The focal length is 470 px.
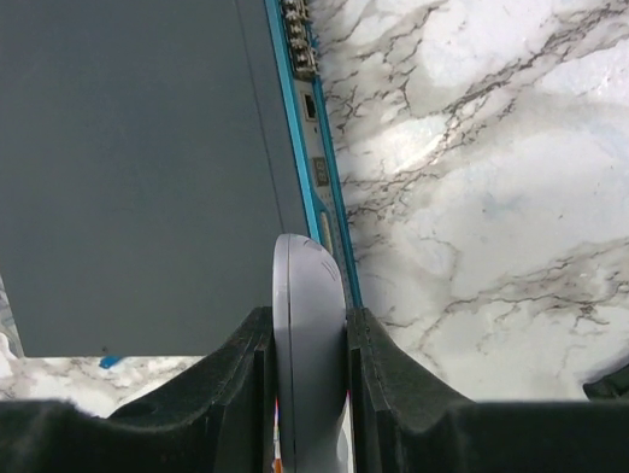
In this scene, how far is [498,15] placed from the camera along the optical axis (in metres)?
0.229

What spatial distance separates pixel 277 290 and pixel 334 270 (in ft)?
0.061

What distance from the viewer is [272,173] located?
25.3 centimetres

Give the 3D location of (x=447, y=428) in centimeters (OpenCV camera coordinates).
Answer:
(1.1, 1.6, 3.8)

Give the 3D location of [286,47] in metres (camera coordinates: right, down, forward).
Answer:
(-0.014, -0.094, 0.242)

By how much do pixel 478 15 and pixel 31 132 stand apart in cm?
29.7

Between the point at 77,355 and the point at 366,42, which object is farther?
the point at 77,355

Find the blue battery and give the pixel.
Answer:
(110, 360)

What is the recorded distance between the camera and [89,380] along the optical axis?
1.414 feet

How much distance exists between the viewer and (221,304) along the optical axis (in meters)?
0.285

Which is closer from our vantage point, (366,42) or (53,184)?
(366,42)

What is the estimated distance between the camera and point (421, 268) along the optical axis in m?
0.269

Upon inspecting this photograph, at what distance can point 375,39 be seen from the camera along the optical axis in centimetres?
25.9

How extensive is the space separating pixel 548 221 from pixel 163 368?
1.004 feet

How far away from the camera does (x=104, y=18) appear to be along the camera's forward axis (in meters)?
0.287

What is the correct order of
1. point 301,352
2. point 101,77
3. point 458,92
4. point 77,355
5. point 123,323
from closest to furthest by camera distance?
1. point 301,352
2. point 458,92
3. point 101,77
4. point 123,323
5. point 77,355

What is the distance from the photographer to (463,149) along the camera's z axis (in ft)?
0.811

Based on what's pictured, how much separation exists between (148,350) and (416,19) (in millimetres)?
263
